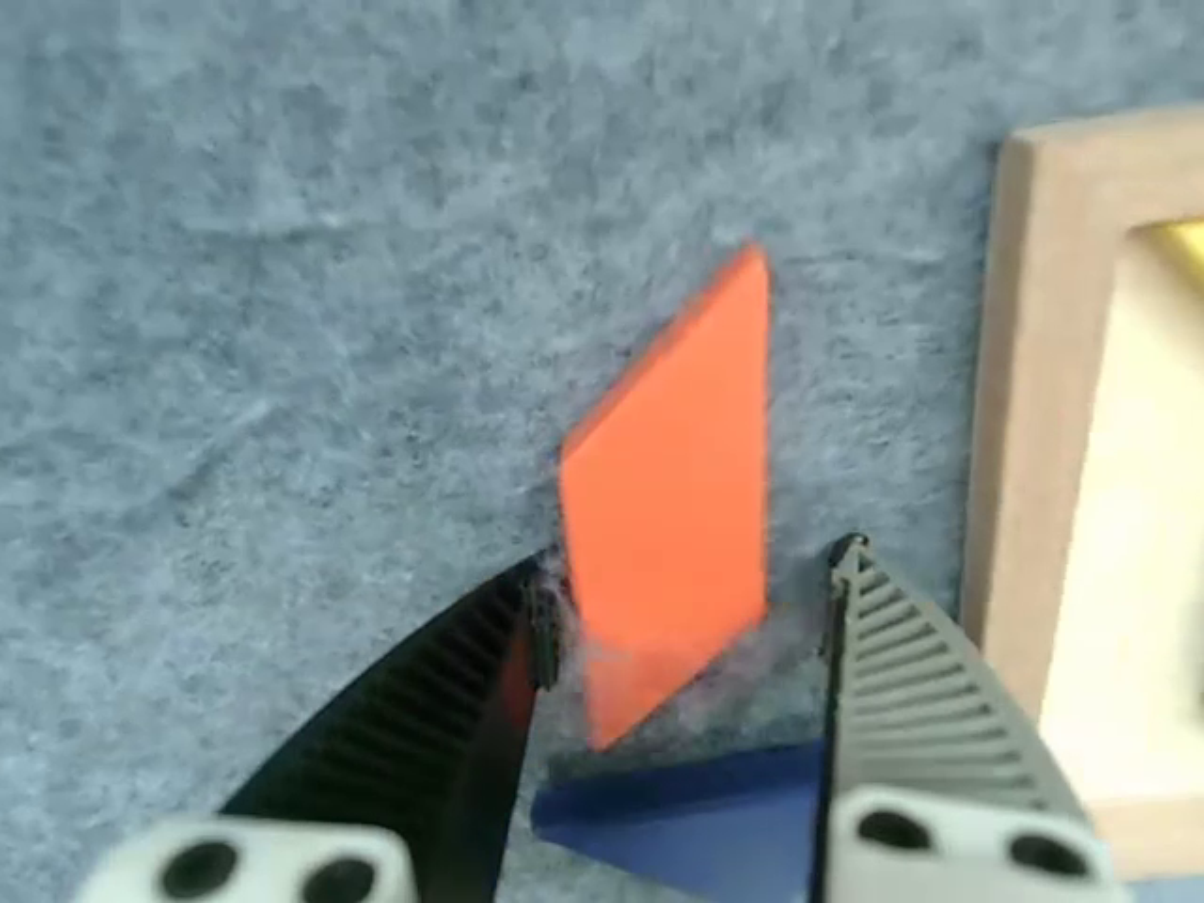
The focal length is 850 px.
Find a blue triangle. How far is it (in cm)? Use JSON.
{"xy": [721, 828], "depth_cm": 13.1}
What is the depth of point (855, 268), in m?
0.10
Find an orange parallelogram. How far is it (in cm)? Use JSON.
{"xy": [663, 469], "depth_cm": 10.4}
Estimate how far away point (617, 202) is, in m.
0.10
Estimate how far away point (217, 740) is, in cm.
13.5
